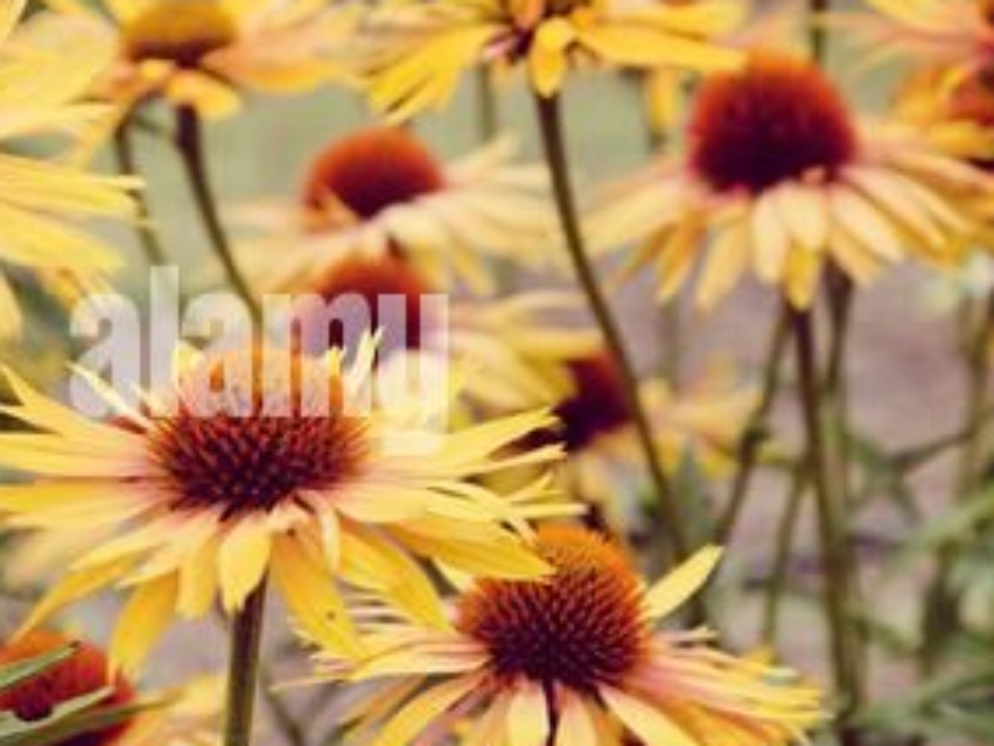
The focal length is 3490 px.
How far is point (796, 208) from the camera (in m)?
0.73
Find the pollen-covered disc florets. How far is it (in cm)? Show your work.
Pixel: (257, 436)
Opposite edges: (155, 453), (362, 418)
Size in the image = √((362 − 155)² + (453 − 418)²) = 210 px
True size ≈ 3.2 cm
Depth = focal length × true size / size in the image = 3490 × 3.2 / 210 = 53.2 cm
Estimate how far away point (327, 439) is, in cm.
53.8
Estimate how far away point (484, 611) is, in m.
0.58
